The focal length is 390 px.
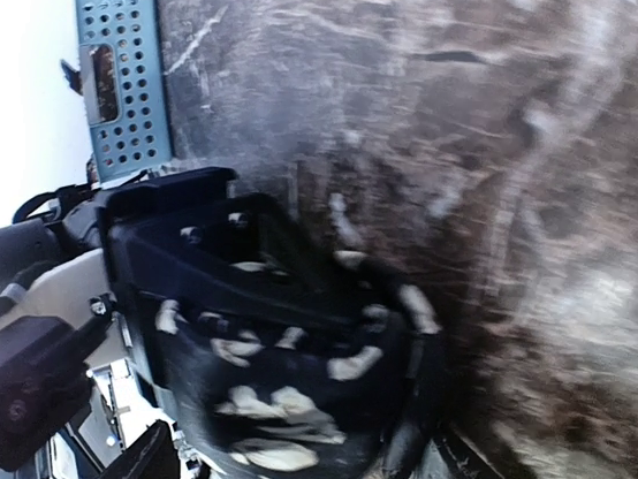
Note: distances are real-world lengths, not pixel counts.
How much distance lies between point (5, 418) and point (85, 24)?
36.2cm

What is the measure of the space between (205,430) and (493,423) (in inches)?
2.83

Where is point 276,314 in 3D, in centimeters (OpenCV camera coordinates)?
(-1.0, 1.7, 9.0)

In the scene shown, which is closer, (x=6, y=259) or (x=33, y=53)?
(x=6, y=259)

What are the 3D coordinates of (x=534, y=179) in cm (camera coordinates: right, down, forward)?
(4.0, -1.1, 6.5)

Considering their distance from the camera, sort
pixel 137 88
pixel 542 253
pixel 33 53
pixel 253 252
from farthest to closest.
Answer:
pixel 33 53, pixel 137 88, pixel 253 252, pixel 542 253

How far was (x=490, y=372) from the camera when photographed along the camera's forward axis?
0.085m

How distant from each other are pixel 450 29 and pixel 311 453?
0.325 ft

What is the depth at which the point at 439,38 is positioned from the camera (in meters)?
0.075

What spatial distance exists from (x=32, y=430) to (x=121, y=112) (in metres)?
0.332

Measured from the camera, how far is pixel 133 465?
0.219ft

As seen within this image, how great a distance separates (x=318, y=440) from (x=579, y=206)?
2.85 inches

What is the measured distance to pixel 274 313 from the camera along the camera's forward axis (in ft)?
0.296

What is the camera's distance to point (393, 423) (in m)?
0.085

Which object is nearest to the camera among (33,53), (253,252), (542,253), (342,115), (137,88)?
(542,253)

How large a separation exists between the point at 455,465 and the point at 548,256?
0.047m

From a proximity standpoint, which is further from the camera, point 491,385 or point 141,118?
point 141,118

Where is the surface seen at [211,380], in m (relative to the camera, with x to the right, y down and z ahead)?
(-0.023, 0.030, 0.079)

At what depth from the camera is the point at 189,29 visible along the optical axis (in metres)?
0.242

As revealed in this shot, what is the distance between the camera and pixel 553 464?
70 millimetres

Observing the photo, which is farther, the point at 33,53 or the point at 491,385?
the point at 33,53

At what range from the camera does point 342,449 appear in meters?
0.083

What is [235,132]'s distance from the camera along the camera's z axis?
20.4 cm
